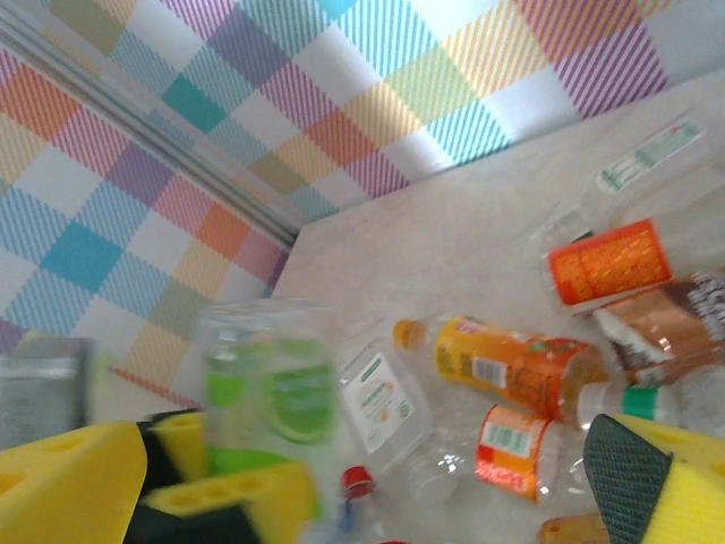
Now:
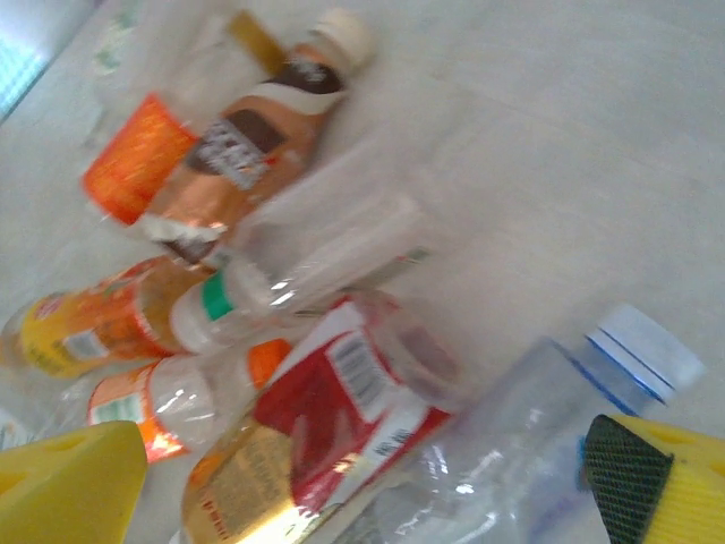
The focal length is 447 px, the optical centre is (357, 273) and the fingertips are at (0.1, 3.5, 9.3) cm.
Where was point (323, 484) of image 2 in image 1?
out of view
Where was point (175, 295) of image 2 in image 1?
[589, 379]
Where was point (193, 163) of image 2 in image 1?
[676, 298]
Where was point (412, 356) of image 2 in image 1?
out of view
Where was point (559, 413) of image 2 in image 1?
out of view
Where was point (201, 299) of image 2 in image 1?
[621, 399]
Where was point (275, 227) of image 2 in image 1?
out of view
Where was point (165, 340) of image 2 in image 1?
[566, 408]
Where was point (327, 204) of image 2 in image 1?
out of view
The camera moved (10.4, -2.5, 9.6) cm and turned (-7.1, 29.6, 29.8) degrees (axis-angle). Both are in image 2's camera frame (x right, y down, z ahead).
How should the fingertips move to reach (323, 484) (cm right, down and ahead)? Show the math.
In image 1: out of view, so can't triangulate
Depth by eye ≈ 17.6 cm
Right of the camera = (x - centre x) * depth / focal length = (323 - 357) * 17.6 / 447 = -1.3 cm
Down from the camera = (y - centre y) * depth / focal length = (484 - 273) * 17.6 / 447 = 8.3 cm
From the fingertips = (right, down, depth) - fingertips = (-1.3, 8.3, 17.6) - (0.1, 3.5, 9.3) = (-1.4, 4.8, 8.3) cm
Between the fingers? no
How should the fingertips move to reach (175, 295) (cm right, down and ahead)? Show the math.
In image 1: (589, 379)
Lens distortion: small
Corrected for the turn = (589, 379) rotated by (7.1, -29.6, -29.8) degrees = (353, 257)
Disparity in x = 353 - 175 = 178 px
Pixels from centre = 353 - 357 = -4 px
Depth = (focal length * move right - pixels from centre * move ahead) / disparity = (447 * 10.4 - (-4) * 9.6) / 178 = (4648.8 - (-38.4)) / 178 = 4687.2 / 178 = 26.3 cm
Right of the camera = (x - centre x) * depth / focal length = (175 - 357) * 26.3 / 447 = -10.7 cm
Down from the camera = (y - centre y) * depth / focal length = (295 - 273) * 26.3 / 447 = 1.3 cm
From the fingertips = (right, down, depth) - fingertips = (-10.7, 1.3, 26.3) - (0.1, 3.5, 9.3) = (-10.8, -2.2, 17.0) cm
Between the fingers? no
